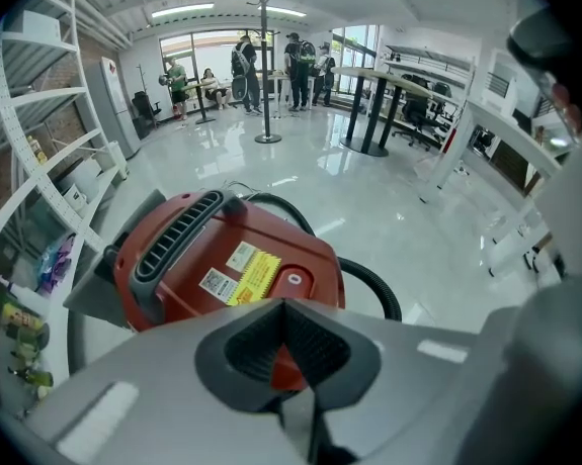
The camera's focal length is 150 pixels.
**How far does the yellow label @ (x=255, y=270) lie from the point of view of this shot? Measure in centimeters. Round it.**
14

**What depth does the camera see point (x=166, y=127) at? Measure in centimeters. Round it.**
247

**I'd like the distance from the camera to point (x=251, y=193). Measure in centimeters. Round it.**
87

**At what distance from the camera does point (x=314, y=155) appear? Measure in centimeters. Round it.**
124

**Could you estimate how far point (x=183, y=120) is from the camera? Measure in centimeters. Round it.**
274

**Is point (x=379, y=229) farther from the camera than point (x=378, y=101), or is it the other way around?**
point (x=378, y=101)

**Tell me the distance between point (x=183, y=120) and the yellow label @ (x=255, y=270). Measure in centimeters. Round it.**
459

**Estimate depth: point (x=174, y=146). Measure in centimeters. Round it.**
154

